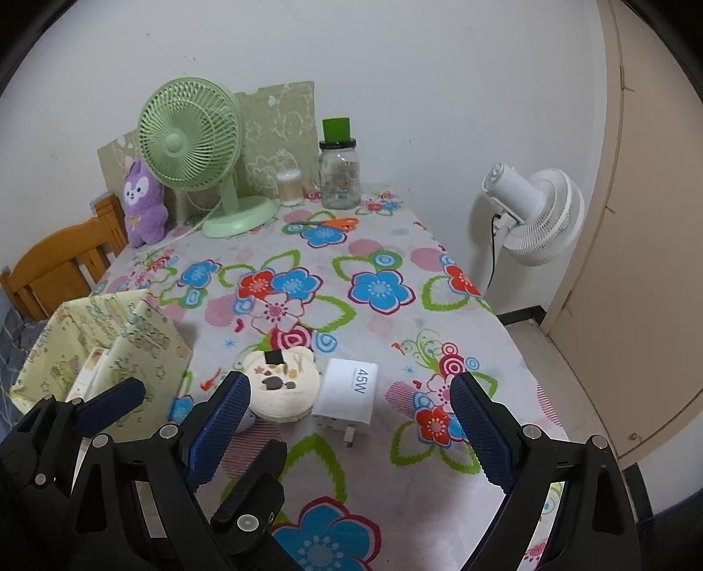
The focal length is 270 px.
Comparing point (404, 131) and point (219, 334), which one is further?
point (404, 131)

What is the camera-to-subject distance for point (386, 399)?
0.222 metres

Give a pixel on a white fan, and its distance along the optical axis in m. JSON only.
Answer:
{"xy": [534, 211], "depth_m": 0.526}

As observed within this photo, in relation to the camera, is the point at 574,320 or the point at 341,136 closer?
the point at 341,136

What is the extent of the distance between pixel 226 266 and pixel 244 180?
30.1 cm

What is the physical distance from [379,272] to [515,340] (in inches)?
43.11

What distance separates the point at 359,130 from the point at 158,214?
50.3 centimetres

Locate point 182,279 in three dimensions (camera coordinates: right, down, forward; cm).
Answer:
(-27.2, -3.5, 38.0)

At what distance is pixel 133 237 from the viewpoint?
478 mm

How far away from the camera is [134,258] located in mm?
462

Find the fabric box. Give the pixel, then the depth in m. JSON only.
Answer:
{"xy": [132, 338], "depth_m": 0.170}

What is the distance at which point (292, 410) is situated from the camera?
8.08 inches

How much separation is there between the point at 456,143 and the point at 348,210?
1.226 ft

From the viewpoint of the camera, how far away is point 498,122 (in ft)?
1.785

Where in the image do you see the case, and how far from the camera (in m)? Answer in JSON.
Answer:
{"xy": [284, 387], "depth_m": 0.221}

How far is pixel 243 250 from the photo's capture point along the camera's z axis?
0.429 metres

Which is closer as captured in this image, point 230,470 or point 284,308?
point 230,470

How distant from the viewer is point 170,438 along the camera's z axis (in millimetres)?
63

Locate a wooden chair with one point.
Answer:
[62,264]

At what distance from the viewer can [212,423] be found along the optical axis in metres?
0.074

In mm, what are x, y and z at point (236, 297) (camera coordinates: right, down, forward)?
(-149, -4, 336)
